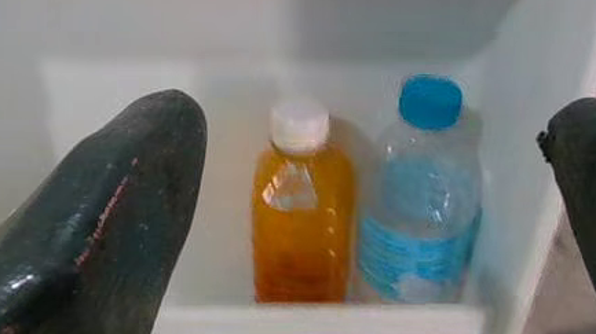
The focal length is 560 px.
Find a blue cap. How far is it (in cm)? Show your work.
Pixel: (430, 103)
Opposite edges: (399, 102), (461, 102)
Size in the image = 461 - 399 = 62 px
Actual size ~ 2.9 cm
Distance = focal length * actual size / size in the image = 560 * 2.9 / 62 = 26.2 cm
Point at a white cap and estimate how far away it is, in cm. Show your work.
Pixel: (299, 118)
Opposite edges: (270, 125), (328, 125)
Size in the image = 328 - 270 = 58 px
Actual size ~ 3.0 cm
Distance = focal length * actual size / size in the image = 560 * 3.0 / 58 = 29.0 cm
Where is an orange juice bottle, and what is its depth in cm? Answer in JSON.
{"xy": [304, 186], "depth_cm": 29.3}
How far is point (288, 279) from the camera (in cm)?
31.1
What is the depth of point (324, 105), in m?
0.308
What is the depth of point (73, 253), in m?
0.058
